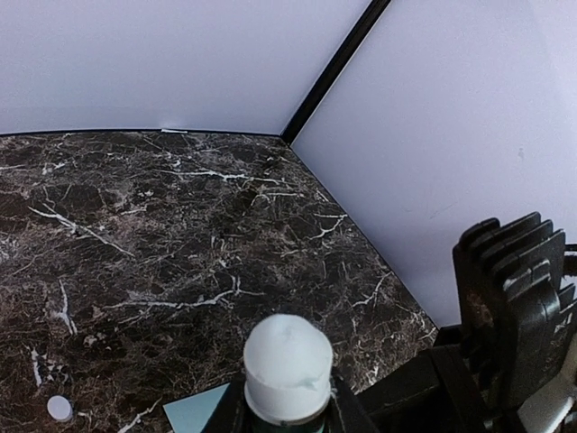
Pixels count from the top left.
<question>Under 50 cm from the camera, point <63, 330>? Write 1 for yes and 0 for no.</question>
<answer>1</answer>
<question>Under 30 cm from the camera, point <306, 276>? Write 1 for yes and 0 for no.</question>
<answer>0</answer>
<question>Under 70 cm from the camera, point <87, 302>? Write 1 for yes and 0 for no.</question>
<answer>1</answer>
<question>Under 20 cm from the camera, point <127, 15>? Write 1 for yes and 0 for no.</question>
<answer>0</answer>
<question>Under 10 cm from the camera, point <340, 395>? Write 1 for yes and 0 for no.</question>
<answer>1</answer>
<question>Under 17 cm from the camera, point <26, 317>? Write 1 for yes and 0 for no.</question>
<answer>0</answer>
